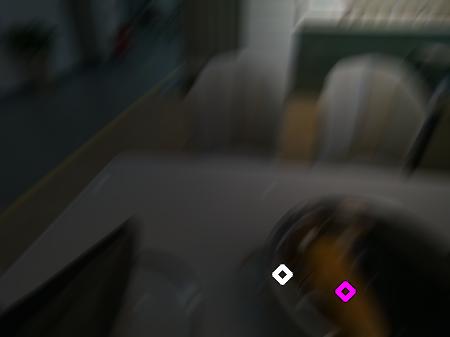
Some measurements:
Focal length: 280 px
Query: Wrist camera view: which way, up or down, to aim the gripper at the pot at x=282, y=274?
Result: down
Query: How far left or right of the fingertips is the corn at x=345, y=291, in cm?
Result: right: 14.5 centimetres
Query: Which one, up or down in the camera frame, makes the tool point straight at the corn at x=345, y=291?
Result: down
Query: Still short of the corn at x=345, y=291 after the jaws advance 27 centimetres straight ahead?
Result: nope
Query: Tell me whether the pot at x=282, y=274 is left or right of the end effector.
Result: right
